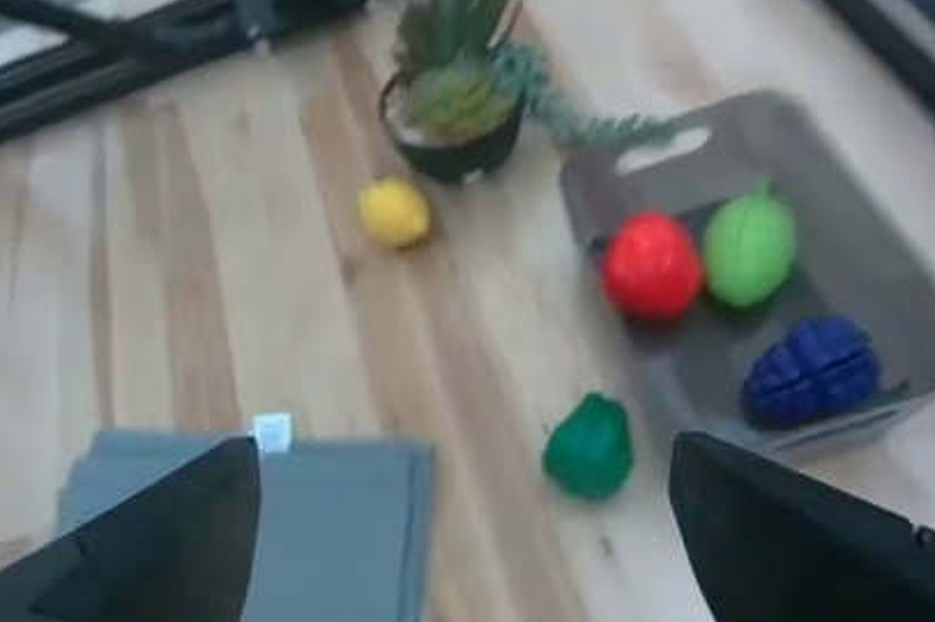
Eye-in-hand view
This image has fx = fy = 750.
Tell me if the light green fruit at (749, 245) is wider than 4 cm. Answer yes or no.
Yes
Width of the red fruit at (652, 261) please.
~5.4 cm
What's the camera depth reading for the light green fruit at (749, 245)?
~41.3 cm
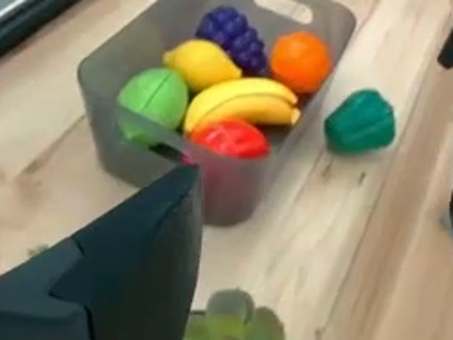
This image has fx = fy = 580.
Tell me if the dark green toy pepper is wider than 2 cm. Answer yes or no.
Yes
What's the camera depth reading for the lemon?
~45.9 cm
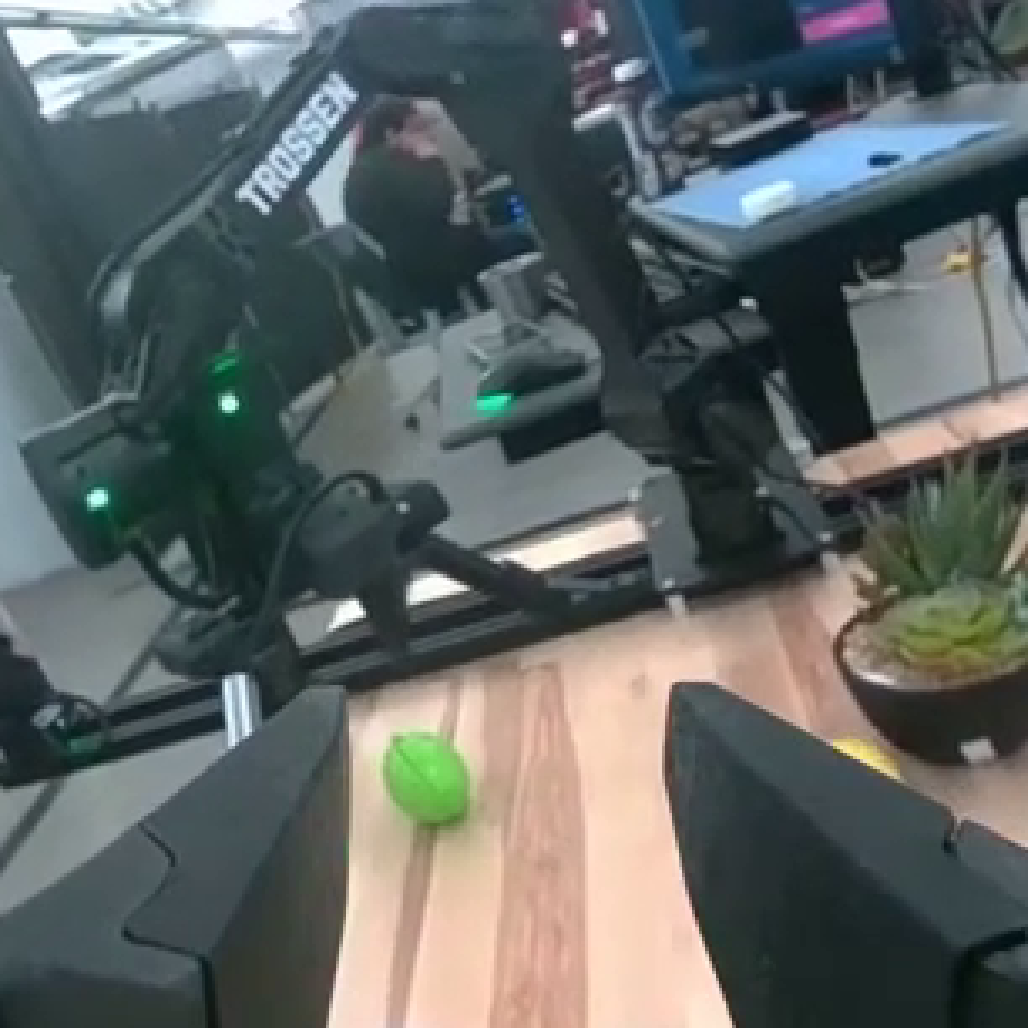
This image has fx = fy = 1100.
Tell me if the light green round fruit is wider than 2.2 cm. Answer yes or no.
Yes
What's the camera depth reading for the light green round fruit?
~64.4 cm
